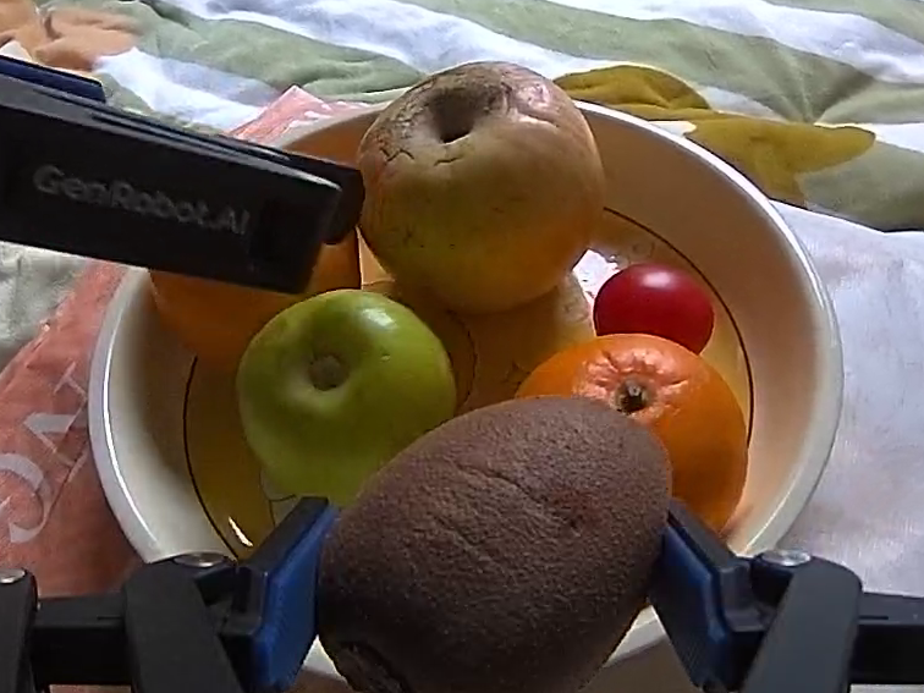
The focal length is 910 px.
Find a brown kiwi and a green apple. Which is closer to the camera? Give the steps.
Brown kiwi: at (498, 551), depth ~ 11.5 cm
Green apple: at (345, 392), depth ~ 20.5 cm
Comparison: 11.5 < 20.5
Closer to the camera: brown kiwi
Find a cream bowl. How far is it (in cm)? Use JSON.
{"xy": [791, 307], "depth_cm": 24.1}
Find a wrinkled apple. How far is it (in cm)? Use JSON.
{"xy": [479, 185], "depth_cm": 23.3}
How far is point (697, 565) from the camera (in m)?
0.113
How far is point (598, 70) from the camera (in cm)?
70.2
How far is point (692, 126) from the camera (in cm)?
60.7
